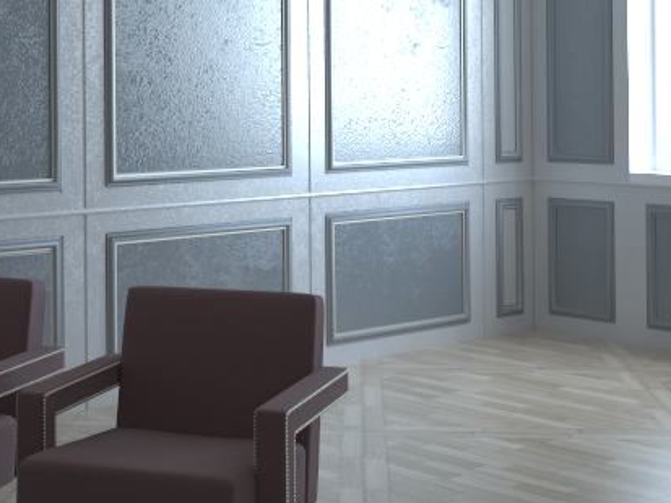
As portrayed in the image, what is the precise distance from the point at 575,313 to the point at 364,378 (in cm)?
130

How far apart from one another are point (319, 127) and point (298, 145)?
5.0 inches

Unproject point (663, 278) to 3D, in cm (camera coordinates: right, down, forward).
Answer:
(132, 10, 600)

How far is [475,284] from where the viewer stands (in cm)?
620

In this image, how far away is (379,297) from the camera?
5.80 metres

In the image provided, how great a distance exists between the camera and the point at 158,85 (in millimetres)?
4956

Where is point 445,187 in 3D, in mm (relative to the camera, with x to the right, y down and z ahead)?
(455, -269, 6028)

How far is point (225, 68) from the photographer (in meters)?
5.16

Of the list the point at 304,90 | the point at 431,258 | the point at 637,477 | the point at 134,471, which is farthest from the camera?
the point at 431,258

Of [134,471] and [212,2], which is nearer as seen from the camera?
[134,471]

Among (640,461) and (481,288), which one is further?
(481,288)

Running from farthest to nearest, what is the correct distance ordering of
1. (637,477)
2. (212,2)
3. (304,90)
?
(304,90) > (212,2) > (637,477)

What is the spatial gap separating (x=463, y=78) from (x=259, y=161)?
117 cm

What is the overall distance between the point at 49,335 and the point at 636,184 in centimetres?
259

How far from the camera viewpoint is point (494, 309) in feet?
20.7

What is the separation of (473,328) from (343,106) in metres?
1.21

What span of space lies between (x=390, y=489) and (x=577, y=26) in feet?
9.38

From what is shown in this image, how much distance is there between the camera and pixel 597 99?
614 centimetres

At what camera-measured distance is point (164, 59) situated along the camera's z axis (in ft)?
16.3

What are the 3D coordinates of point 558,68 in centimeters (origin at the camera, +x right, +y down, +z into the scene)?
(96, -79, 627)

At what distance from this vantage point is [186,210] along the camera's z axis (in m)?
5.09

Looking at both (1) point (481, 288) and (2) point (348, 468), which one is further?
(1) point (481, 288)

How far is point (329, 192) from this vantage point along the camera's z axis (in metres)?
5.56
